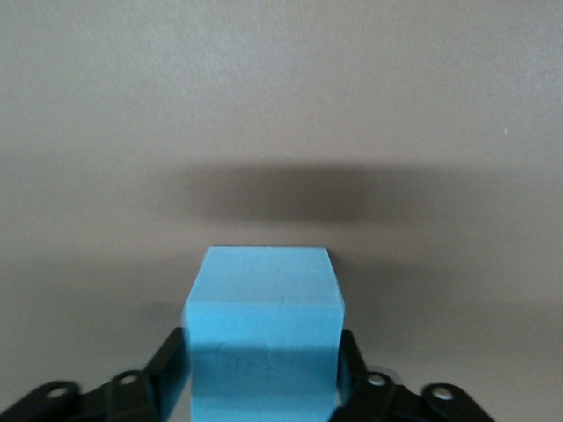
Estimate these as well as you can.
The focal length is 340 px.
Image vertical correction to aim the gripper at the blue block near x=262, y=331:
up
